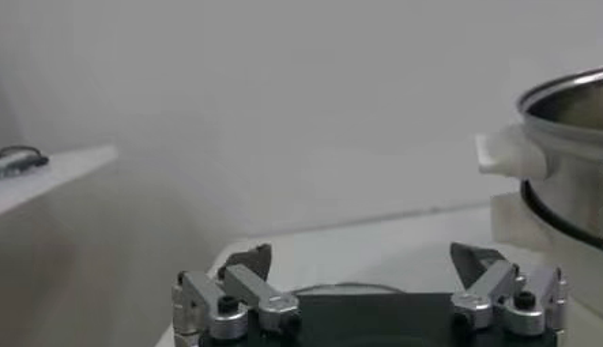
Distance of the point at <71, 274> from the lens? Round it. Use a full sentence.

The point at <71, 274> has a depth from the camera of 34 in.

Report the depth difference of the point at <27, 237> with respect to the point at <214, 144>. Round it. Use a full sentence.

The distance from the camera to the point at <27, 237> exceeds that to the point at <214, 144> by 5 in.

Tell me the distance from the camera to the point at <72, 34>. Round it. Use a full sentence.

Relative to the camera, the point at <72, 34> sits at a depth of 28 in.

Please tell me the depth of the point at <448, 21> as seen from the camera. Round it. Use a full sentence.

The distance between the lens and the point at <448, 21> is 24 in.

